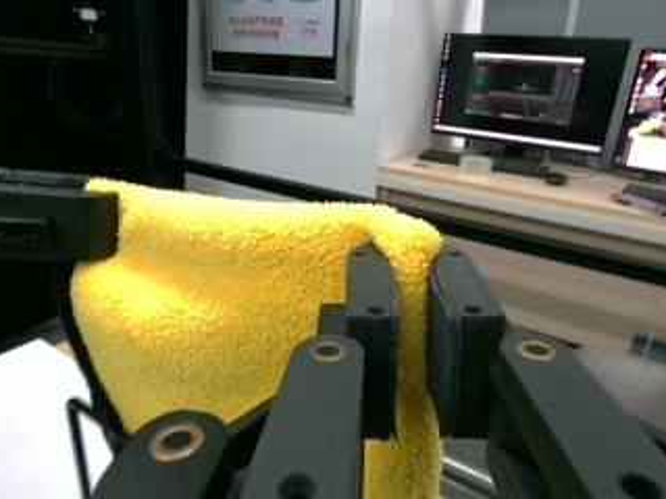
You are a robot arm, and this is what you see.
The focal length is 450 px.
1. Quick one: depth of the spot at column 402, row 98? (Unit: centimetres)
Maybe 147.7cm.
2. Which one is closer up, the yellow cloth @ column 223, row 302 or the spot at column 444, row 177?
It's the yellow cloth @ column 223, row 302.
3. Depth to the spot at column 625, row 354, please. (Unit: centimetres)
About 121.5cm from the camera.
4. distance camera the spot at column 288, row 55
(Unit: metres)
Depth: 1.495m.
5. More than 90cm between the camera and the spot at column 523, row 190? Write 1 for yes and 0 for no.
1
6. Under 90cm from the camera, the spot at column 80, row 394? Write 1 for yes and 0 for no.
1
